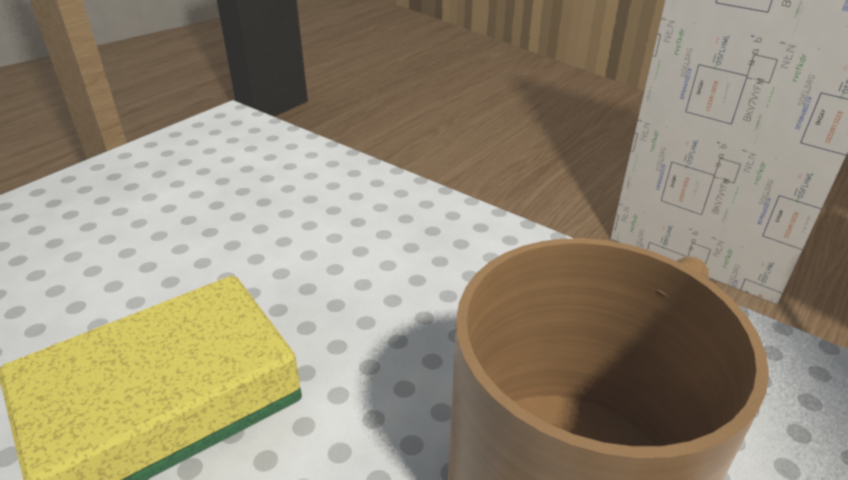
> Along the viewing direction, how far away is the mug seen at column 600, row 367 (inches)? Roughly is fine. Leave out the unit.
9
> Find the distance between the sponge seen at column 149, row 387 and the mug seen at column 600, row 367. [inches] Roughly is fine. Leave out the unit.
7
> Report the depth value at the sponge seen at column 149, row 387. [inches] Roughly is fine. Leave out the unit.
9
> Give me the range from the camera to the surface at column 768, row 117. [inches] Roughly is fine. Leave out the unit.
54
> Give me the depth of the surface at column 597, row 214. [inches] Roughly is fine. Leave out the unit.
75
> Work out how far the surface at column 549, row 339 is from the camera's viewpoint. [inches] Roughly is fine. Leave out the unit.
9
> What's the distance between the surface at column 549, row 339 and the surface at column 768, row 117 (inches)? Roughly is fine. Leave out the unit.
54
